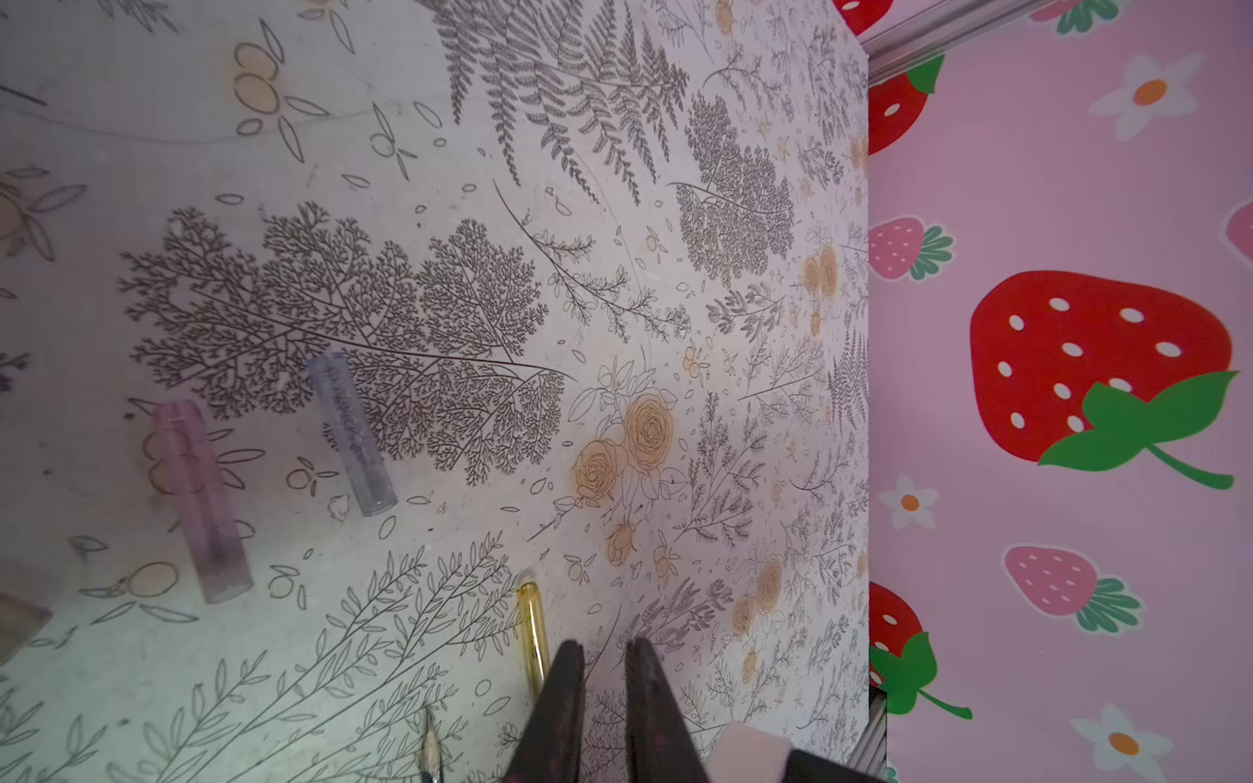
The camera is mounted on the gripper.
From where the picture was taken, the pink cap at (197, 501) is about 10.8 centimetres away.
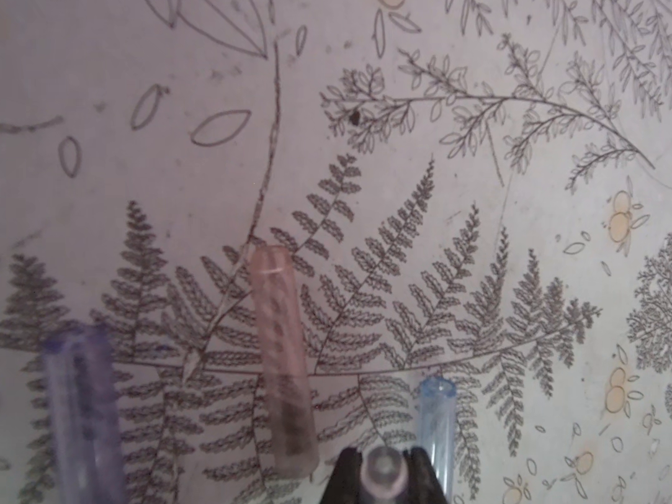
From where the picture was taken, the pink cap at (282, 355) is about 9.3 centimetres away.
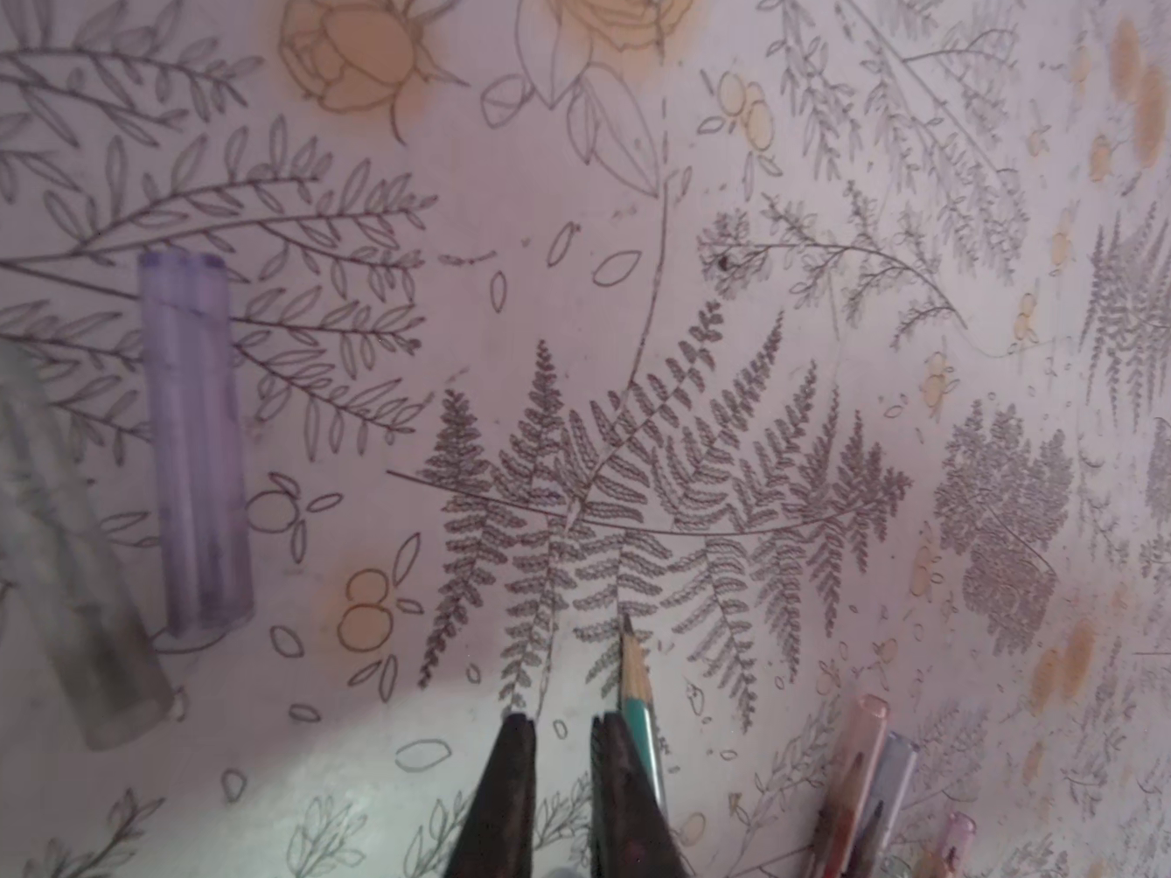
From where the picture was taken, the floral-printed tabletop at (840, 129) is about 14.1 centimetres away.
